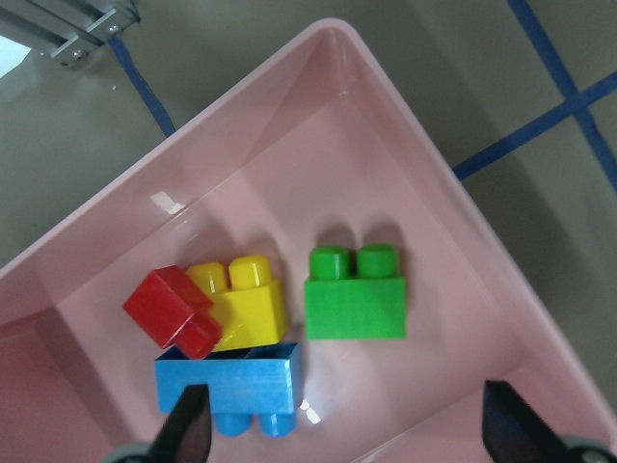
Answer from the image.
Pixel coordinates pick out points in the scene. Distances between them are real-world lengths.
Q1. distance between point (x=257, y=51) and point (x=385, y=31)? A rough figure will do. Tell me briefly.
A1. Estimated: 9 cm.

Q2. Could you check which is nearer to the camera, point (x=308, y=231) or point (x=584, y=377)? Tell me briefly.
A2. Point (x=584, y=377) is closest.

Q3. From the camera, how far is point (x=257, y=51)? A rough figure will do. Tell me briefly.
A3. Its depth is about 31 cm.

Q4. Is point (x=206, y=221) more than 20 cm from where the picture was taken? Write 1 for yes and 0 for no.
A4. 1

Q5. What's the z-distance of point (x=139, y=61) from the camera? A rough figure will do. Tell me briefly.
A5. It's about 32 cm away.

